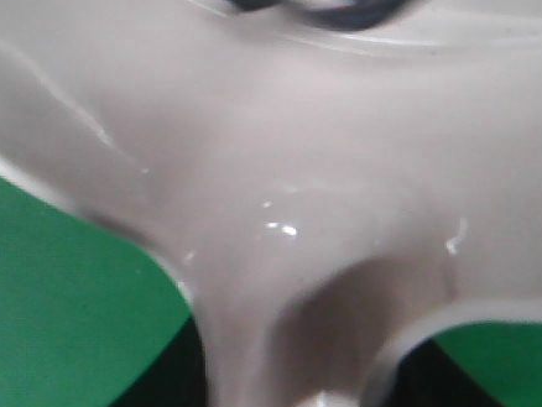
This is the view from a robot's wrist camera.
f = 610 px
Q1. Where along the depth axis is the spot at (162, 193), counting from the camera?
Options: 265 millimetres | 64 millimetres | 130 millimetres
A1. 130 millimetres

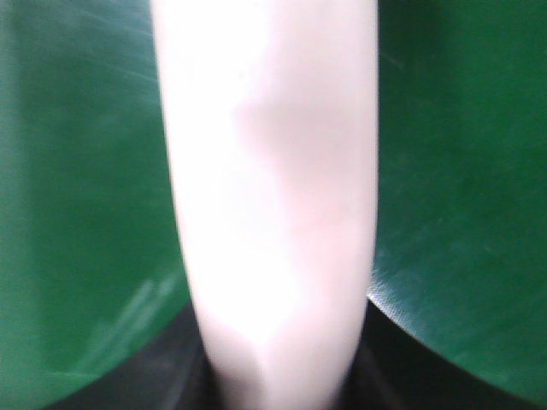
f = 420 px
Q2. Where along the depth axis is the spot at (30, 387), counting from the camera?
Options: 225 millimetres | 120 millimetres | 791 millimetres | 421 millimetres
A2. 225 millimetres

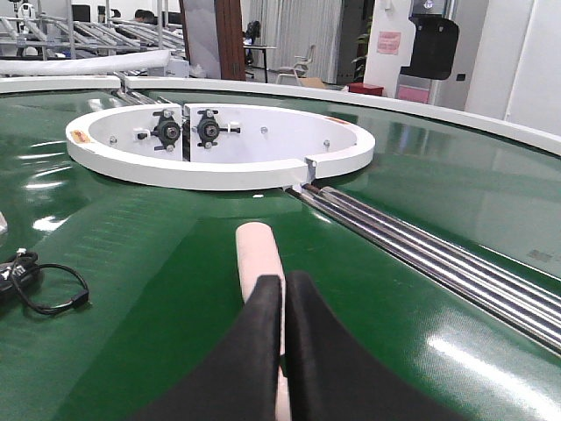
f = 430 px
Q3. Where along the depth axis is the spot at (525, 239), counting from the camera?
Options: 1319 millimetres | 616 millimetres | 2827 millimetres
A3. 616 millimetres

